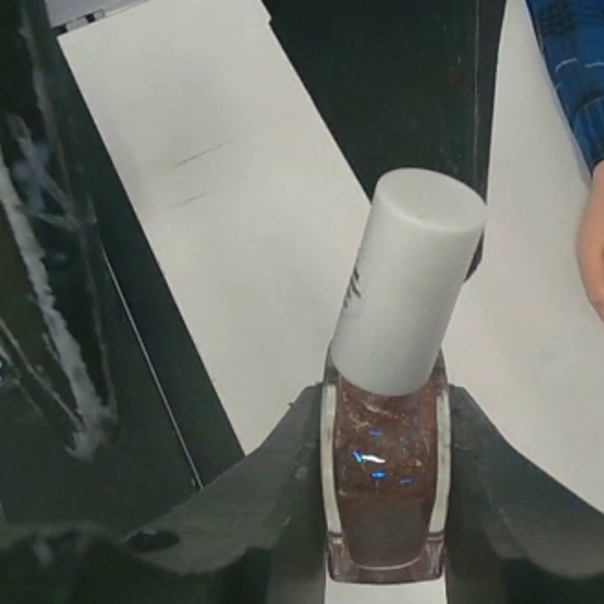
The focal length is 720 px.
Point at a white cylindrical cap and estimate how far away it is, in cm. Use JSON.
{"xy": [426, 220], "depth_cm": 9.5}
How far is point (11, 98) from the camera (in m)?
0.076
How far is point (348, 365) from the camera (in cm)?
11.3
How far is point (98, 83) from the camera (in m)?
0.677
